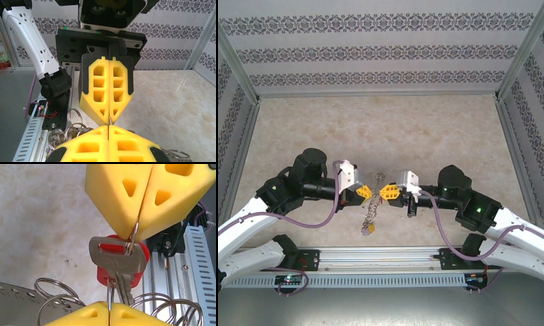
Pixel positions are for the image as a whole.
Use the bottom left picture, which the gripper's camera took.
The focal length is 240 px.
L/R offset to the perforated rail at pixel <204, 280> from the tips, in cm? To line the gripper up with the perforated rail at pixel <204, 280>, it needs to move 16.2 centimetres to the right.
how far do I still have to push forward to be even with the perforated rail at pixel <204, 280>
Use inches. The along-axis distance from the fingertips to the perforated rail at pixel <204, 280> works out to 10.3 inches.
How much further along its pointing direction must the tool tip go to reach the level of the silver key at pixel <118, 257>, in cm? To be level with the silver key at pixel <118, 257>, the gripper must still advance 1.1 centimetres.
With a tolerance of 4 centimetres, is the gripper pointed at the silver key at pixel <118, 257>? yes
